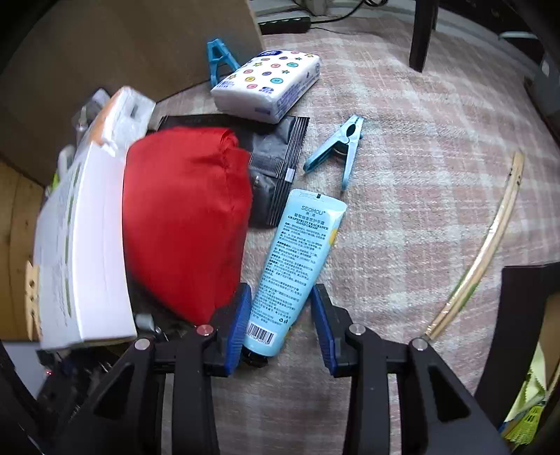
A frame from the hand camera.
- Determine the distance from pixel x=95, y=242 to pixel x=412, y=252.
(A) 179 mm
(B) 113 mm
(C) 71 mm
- A
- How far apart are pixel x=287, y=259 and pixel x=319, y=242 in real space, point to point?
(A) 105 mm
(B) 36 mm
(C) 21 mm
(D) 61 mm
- C
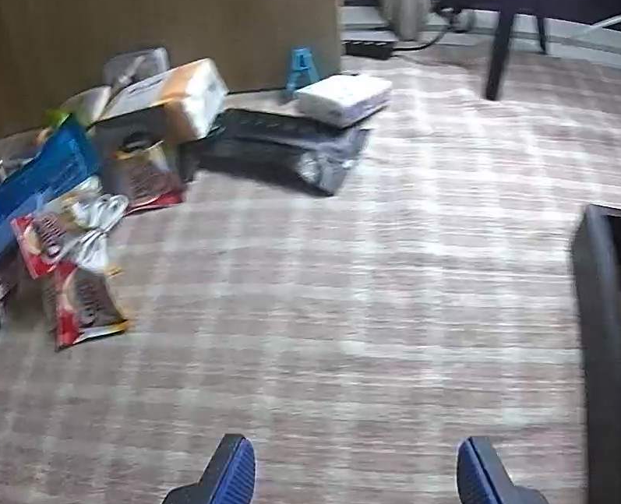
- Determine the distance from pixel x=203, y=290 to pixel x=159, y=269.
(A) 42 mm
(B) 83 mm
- A
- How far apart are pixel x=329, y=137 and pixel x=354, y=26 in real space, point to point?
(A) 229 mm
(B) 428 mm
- A
